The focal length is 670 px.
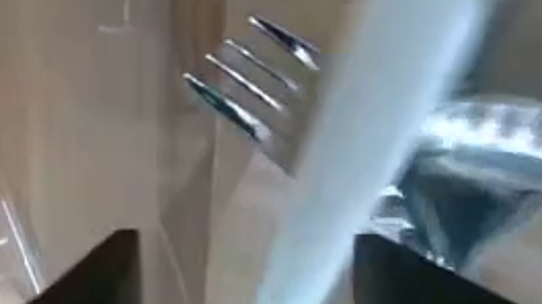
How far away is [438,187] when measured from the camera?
0.120 m

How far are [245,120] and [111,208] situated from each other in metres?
0.044

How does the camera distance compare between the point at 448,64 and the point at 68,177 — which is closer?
the point at 448,64

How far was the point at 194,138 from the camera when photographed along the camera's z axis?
5.61 inches

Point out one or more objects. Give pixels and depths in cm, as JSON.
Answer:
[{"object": "white-handled fork", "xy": [364, 165], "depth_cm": 12.0}]

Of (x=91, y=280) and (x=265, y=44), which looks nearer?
(x=91, y=280)

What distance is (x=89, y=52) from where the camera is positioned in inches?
5.45

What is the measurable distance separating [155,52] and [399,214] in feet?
0.191

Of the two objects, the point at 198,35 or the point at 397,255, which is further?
the point at 198,35

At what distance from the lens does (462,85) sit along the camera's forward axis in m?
0.115

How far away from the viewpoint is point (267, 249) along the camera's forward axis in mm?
148

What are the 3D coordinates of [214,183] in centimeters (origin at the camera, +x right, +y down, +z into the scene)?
(-1.3, 0.7, 14.6)

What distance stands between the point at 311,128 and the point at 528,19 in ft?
0.133

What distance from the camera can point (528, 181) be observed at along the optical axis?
0.388 feet

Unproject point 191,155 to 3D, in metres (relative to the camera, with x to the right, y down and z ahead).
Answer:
(-0.017, 0.001, 0.144)

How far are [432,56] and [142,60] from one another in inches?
2.33

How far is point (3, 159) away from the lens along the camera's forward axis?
15.4 centimetres

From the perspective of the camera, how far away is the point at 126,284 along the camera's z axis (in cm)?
8.3
